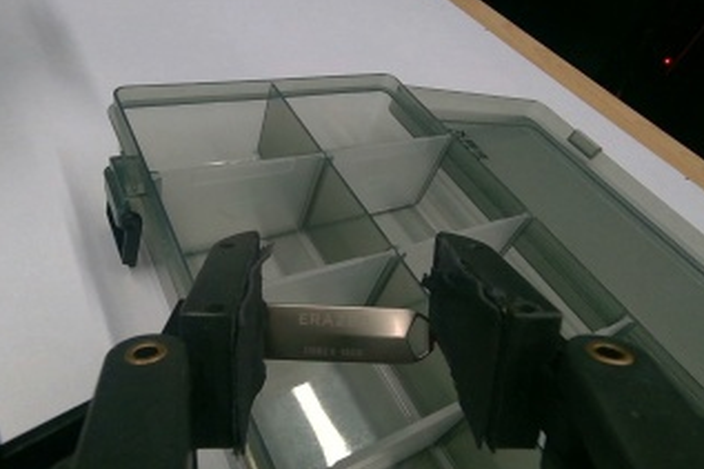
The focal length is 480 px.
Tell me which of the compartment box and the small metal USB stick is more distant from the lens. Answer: compartment box
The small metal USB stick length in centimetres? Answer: 3.0
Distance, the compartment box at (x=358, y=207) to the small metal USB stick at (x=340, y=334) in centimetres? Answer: 8.1
